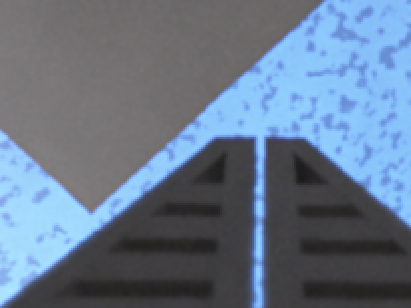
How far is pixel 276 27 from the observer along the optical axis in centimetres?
33.4

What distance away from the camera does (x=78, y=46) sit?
311mm

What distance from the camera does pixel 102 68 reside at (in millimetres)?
317

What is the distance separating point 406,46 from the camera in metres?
0.387
